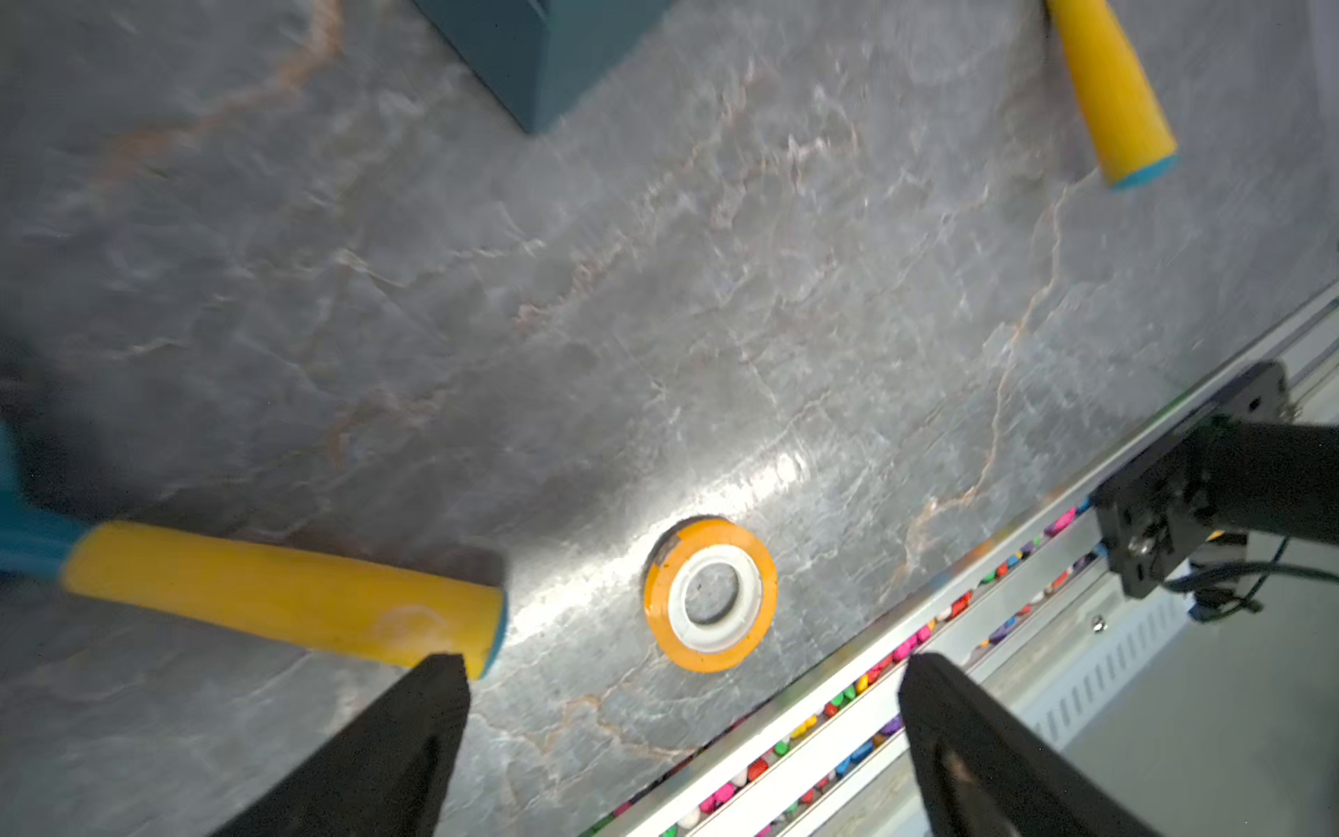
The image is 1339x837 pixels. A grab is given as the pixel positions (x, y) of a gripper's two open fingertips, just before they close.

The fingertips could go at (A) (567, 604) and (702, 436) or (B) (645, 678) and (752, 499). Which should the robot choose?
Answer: B

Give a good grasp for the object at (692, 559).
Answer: [[643, 673], [771, 515]]

